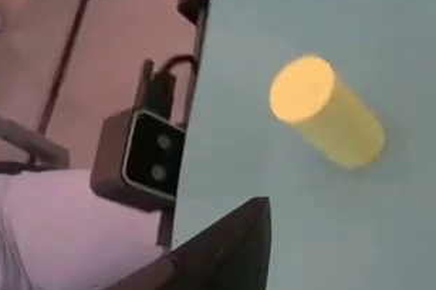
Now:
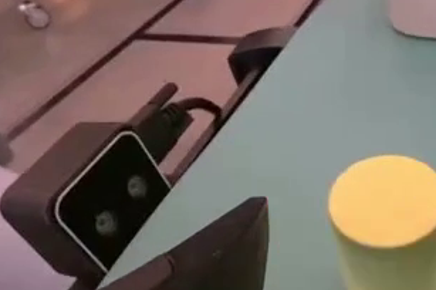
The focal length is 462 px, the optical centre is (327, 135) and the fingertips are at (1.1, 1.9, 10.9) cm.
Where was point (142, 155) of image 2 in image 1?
[156, 121]
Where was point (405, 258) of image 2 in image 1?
[329, 115]
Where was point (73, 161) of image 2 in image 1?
[118, 146]
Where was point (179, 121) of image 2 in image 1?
[167, 82]
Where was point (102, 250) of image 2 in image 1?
[166, 188]
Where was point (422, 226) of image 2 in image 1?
[327, 96]
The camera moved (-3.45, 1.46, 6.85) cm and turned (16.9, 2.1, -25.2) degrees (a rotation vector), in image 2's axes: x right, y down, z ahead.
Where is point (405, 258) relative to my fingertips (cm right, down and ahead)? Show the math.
Match in image 1: (329, 115)
Lens distortion: small
Without the rotation = (329, 115) rotated by (-16.9, -2.1, 25.2) degrees = (291, 248)
Parallax in x = 291 − 405 = -114 px
Pixels from centre = 291 − 327 = -36 px
Depth = (focal length × move right − pixels from centre × move ahead) ÷ parallax = (462 × (-3.45) − (-36) × 6.85) ÷ (-114) = (-1593.9 − (-246.6)) ÷ (-114) = -1347.3 ÷ (-114) = 11.8 cm
Right of the camera = (x − centre x) × depth ÷ focal length = (405 − 327) × 11.8 ÷ 462 = 2.0 cm
Down from the camera = (y − centre y) × depth ÷ focal length = (258 − 135) × 11.8 ÷ 462 = 3.1 cm
From the fingertips = (right, down, depth) − fingertips = (2.0, 3.1, 11.8) − (1.1, 1.9, 10.9) = (0.9, 1.2, 0.9) cm
If I closed now, would that point be between the fingertips? maybe
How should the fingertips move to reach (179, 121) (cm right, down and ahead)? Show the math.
Match in image 1: (167, 82)
Lens distortion: small
Without the rotation = (167, 82) rotated by (-16.9, -2.1, 25.2) degrees = (159, 148)
Parallax in y = 148 − 121 = 27 px
Pixels from centre = 148 − 135 = 13 px
Depth = (focal length × move down − pixels from centre × move ahead) ÷ parallax = (462 × 1.46 − 13 × 6.85) ÷ 27 = (674.52 − 89.05) ÷ 27 = 585.47 ÷ 27 = 21.7 cm
Right of the camera = (x − centre x) × depth ÷ focal length = (179 − 327) × 21.7 ÷ 462 = -7.0 cm
Down from the camera = (y − centre y) × depth ÷ focal length = (121 − 135) × 21.7 ÷ 462 = -0.7 cm
From the fingertips = (right, down, depth) − fingertips = (-7.0, -0.7, 21.7) − (1.1, 1.9, 10.9) = (-8.1, -2.6, 10.8) cm
If I closed now, would that point be between the fingertips? no
